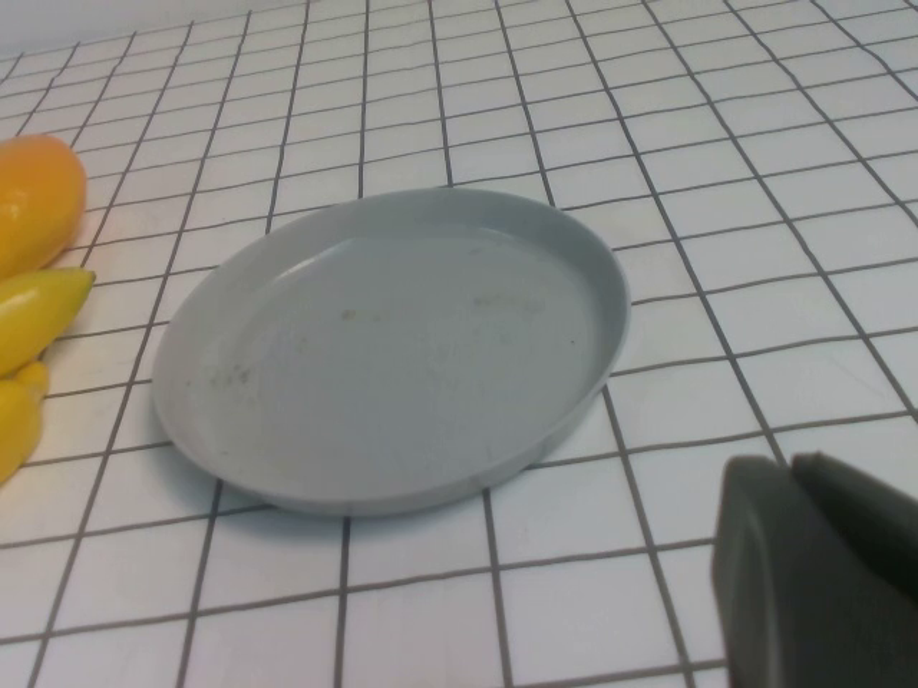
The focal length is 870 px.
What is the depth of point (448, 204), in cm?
41.6
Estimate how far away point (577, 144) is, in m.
0.469
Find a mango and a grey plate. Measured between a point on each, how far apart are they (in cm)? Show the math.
Mango: at (32, 201), depth ≈ 42.2 cm
Grey plate: at (389, 351), depth ≈ 35.8 cm
Offset across the image ≈ 19.1 cm
Depth offset = 42.2 - 35.8 = 6.4 cm
Straight-line distance = sqrt(offset across the image^2 + depth offset^2) = sqrt(19.1^2 + 6.4^2) = 20.1 cm
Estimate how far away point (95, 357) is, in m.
0.391
